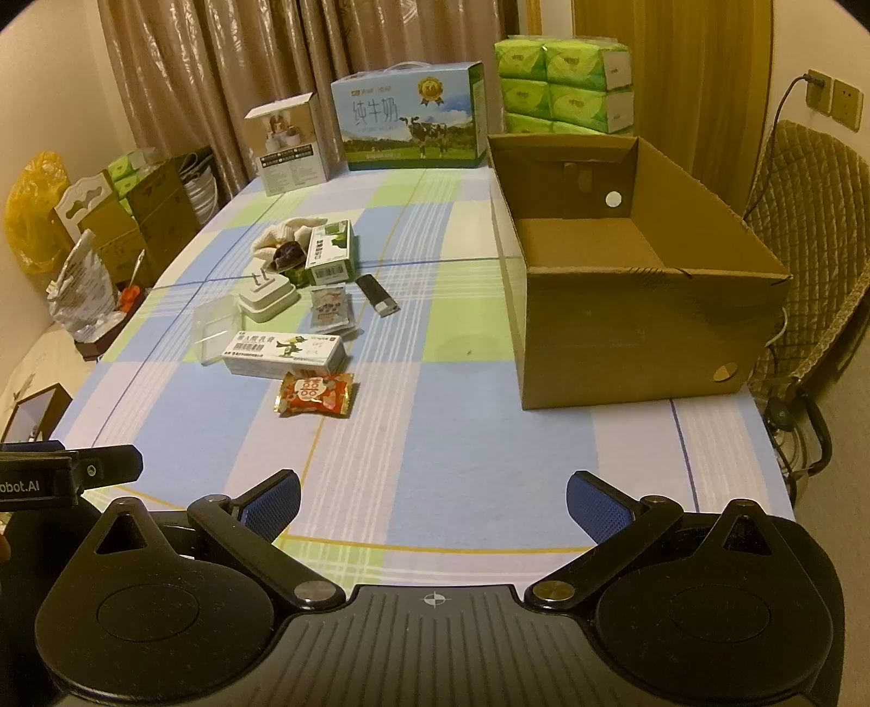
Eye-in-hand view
width of the red snack packet at (316, 395)	33 mm
farther item, the open cardboard box at (626, 327) vs the long white ointment box at (286, 354)	the long white ointment box
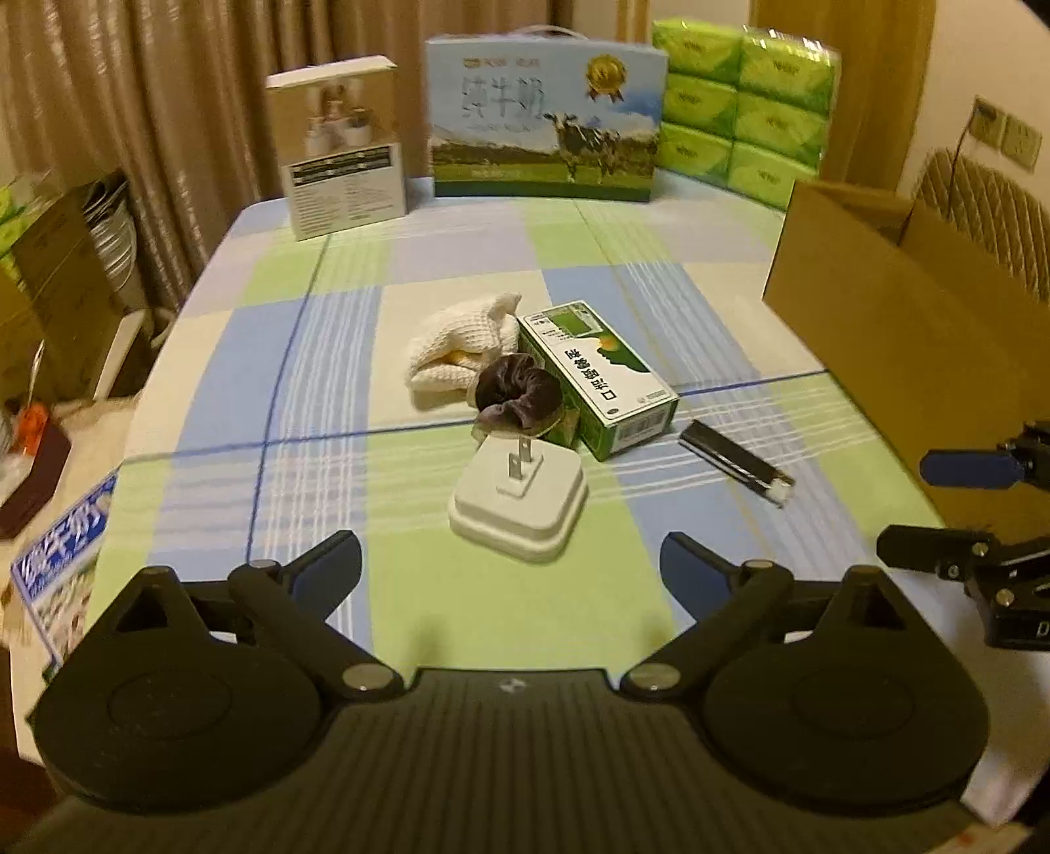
farther item, the milk carton case at (545, 119) vs the black lighter at (735, 460)	the milk carton case
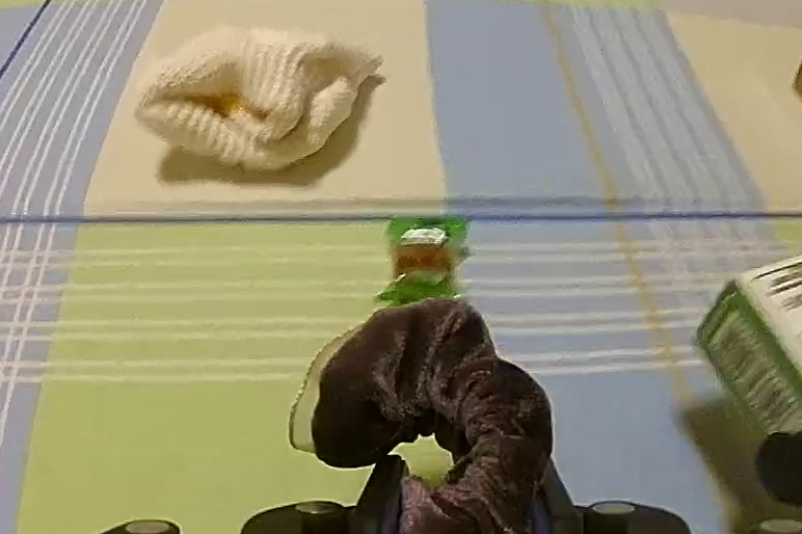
farther item, the white knitted cloth at (257, 107) vs the dark velvet scrunchie at (436, 415)	the white knitted cloth
